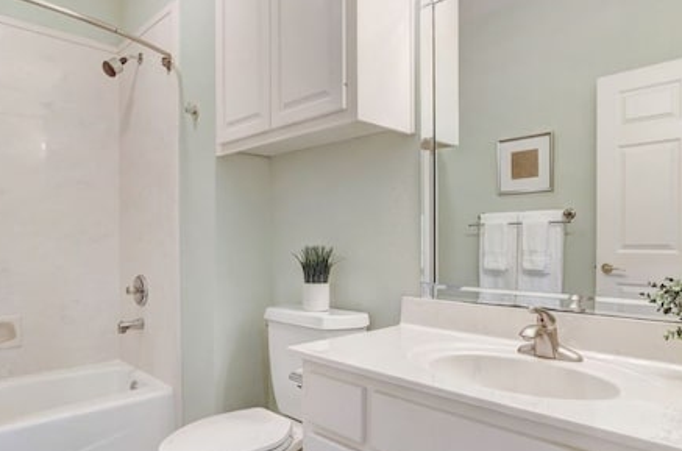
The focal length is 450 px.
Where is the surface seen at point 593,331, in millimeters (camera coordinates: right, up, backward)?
(618, -263, -1136)

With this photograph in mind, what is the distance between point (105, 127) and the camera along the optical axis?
2548 millimetres

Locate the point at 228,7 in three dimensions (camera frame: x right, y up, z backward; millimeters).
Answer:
(-442, 847, -1757)

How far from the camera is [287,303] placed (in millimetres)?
1967

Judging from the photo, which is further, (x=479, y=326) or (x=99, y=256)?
(x=99, y=256)

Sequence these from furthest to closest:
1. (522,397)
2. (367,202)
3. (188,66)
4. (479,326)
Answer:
(188,66) → (367,202) → (479,326) → (522,397)

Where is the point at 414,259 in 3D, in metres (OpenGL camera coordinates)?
(0.24, -0.12, -1.50)

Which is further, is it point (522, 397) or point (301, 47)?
point (301, 47)

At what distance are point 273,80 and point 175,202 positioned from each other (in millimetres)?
864

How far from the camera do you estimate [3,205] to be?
2181mm

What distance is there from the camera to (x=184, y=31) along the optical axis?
2081 mm

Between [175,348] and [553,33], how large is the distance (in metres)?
1.92

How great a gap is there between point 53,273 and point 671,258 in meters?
2.62

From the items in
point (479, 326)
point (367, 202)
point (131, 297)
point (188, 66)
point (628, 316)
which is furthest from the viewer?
point (131, 297)

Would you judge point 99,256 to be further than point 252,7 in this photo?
Yes

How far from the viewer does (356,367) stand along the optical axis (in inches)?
38.8

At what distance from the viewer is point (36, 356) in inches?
87.8

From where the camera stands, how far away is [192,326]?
1.97 meters

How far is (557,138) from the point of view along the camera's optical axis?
4.15ft

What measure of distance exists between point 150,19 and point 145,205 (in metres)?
0.98

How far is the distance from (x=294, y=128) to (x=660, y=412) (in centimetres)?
120

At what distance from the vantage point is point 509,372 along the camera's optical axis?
1.12 m

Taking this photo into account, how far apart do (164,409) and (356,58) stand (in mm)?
1780
